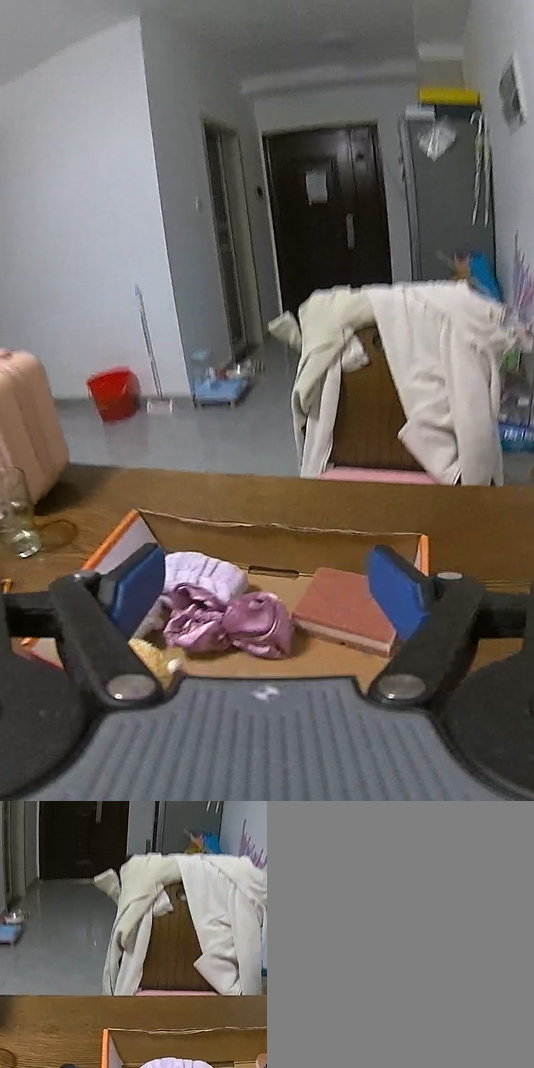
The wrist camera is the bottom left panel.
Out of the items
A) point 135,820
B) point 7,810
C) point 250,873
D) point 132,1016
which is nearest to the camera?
point 132,1016

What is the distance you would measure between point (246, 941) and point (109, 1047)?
0.812 meters

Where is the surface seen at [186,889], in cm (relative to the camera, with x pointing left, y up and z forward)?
(-17.0, 14.8, 114.4)

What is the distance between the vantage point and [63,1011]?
2.060 feet

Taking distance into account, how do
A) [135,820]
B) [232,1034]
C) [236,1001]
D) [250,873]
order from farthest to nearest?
1. [135,820]
2. [250,873]
3. [236,1001]
4. [232,1034]

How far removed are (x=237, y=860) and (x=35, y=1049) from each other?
914 mm

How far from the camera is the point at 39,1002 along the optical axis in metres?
0.654

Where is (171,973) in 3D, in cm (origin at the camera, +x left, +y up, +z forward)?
(-13.0, -13.5, 121.7)

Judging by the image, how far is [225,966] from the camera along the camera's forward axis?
1.149m

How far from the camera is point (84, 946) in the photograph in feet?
9.193

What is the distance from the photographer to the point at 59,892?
428.0 cm

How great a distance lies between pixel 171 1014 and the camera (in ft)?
2.067

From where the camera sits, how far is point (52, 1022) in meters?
0.594

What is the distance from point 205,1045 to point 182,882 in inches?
29.68

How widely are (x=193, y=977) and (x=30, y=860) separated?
12.174 feet

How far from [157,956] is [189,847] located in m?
1.825

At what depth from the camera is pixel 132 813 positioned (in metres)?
4.509

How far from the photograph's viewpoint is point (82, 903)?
3.857m

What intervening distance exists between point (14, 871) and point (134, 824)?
167.6 cm

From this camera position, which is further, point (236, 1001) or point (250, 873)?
point (250, 873)

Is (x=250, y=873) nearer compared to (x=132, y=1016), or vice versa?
(x=132, y=1016)

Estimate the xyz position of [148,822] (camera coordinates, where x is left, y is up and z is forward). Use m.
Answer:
(-0.178, 1.480, 4.534)
